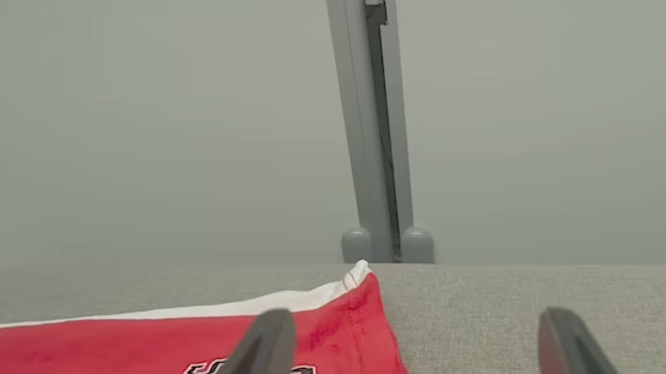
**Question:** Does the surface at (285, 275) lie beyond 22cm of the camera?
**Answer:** yes

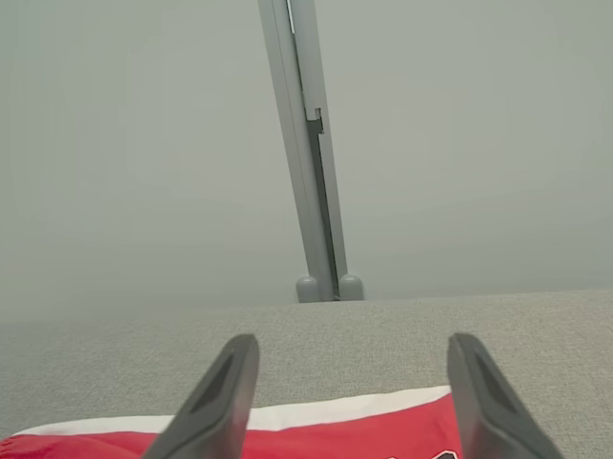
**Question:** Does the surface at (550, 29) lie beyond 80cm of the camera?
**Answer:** no

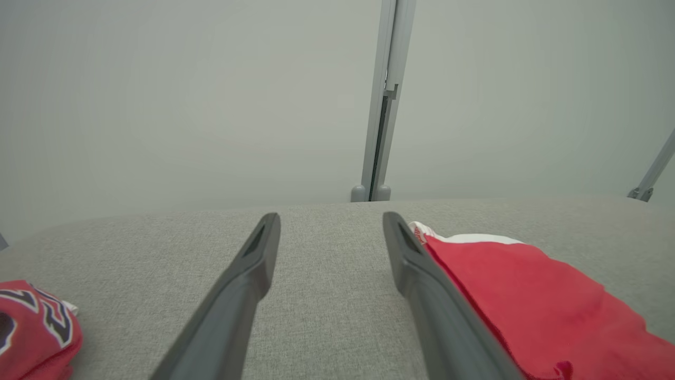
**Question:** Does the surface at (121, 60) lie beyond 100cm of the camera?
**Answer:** no

